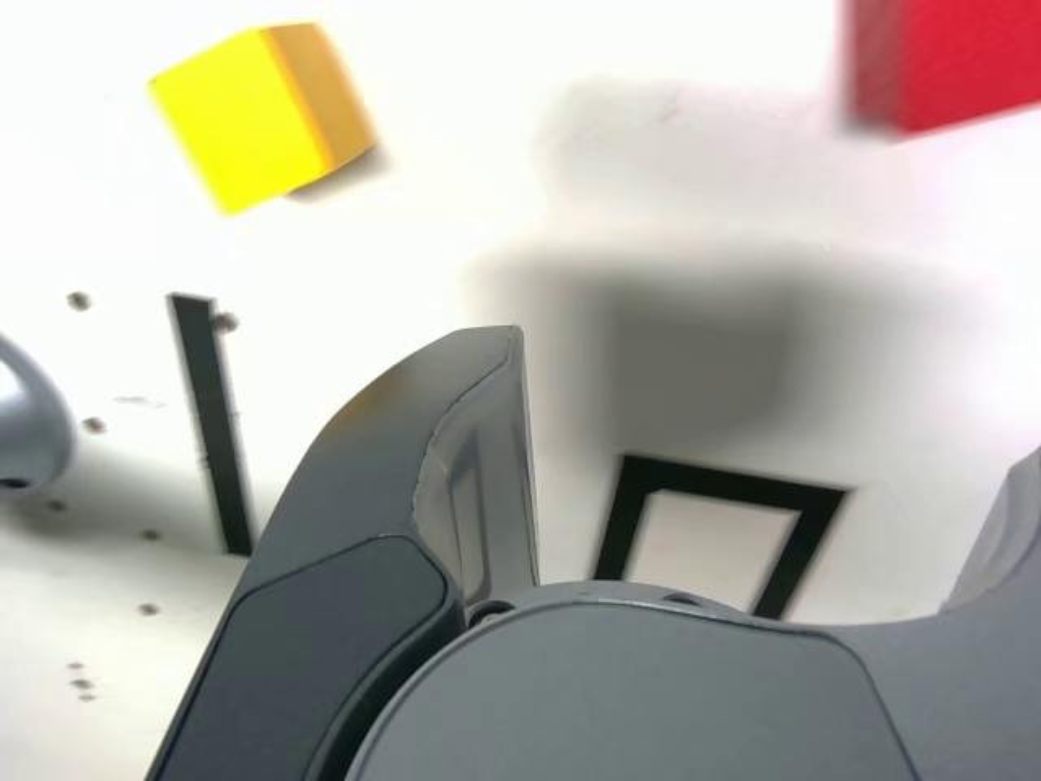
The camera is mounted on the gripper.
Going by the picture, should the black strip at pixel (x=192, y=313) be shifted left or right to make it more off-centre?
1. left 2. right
1.

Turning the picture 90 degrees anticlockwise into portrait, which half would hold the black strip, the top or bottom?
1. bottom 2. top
1.

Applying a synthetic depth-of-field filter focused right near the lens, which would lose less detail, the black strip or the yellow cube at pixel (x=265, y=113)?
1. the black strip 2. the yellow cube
2.

